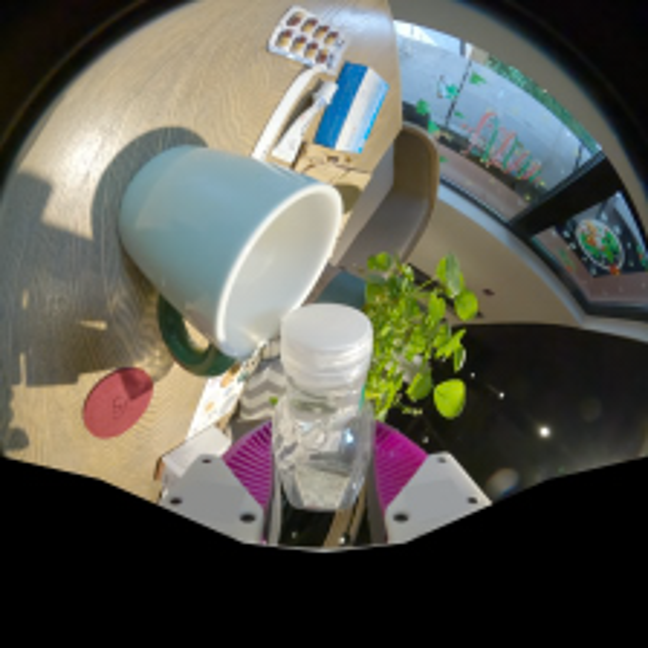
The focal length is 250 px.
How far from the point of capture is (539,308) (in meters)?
1.637

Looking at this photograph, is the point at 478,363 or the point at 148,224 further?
the point at 478,363

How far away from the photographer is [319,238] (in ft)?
0.442

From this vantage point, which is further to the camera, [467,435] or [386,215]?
[467,435]

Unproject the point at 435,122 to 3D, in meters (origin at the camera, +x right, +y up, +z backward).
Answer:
(0.547, 0.987, -0.844)

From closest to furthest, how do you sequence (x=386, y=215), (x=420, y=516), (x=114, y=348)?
(x=420, y=516) → (x=114, y=348) → (x=386, y=215)

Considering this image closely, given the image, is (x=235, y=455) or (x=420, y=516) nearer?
(x=420, y=516)

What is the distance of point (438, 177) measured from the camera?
38.89 inches

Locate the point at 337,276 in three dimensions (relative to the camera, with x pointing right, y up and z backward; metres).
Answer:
(0.017, 0.065, -0.345)

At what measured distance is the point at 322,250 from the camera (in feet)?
0.458

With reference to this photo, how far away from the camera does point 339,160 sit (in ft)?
0.792

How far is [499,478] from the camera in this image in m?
1.934

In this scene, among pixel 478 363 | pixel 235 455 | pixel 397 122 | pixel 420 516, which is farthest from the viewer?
pixel 478 363

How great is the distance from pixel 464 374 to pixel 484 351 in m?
0.565

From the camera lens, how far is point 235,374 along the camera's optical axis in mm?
398

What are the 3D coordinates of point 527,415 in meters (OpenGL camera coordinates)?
(2.240, -1.013, -1.931)

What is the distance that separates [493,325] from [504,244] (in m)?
2.297

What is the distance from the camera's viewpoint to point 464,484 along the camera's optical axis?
0.071 metres

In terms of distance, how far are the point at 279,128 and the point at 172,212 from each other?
140 millimetres

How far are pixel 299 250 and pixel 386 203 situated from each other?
128.2 centimetres

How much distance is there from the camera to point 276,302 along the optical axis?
5.67 inches

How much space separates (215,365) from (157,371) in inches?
4.98

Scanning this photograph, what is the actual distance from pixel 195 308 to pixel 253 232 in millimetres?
35
